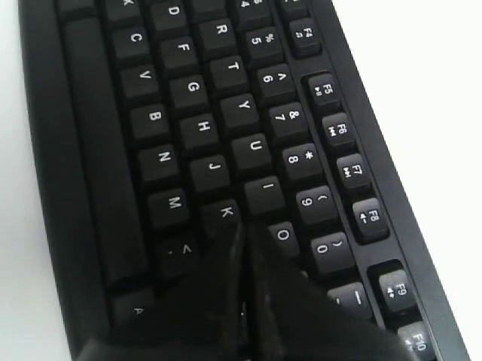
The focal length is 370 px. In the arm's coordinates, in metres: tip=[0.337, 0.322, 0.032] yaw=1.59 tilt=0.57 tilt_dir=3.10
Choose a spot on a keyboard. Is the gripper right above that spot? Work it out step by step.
Keyboard: at (188, 98)
Where the gripper would land: (241, 265)
Offset right in the picture ≈ -0.023 m
Offset up in the picture ≈ 0.068 m
Picture right, in the arm's axes = (cos(yaw), sin(yaw)) = (cos(1.59), sin(1.59)) = (-0.019, 1.000)
Picture up, in the arm's axes = (-sin(yaw), cos(yaw)) = (-1.000, -0.019)
Move = offset right · picture right + offset up · picture up = -0.023 · (-0.019, 1.000) + 0.068 · (-1.000, -0.019) = (-0.068, -0.024) m
New position = tip + move = (0.337, 0.322) + (-0.068, -0.024) = (0.269, 0.298) m
Length of the move = √((-0.068)² + (-0.024)²) = 0.072 m
Lined up (within 0.02 m)? 0.072 ≥ 0.02, so no
